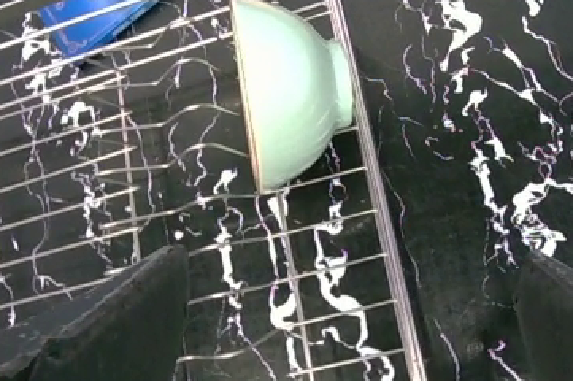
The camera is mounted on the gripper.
**Question:** Based on this wrist cam shot, is the pale green bowl at pixel (292,72) left of where the TCP is now?
A. Yes B. No
**Answer:** A

**Question:** How far must I push the gripper forward so the fingertips line up with the pale green bowl at pixel (292,72)?
A. 106 millimeters B. 181 millimeters
**Answer:** B

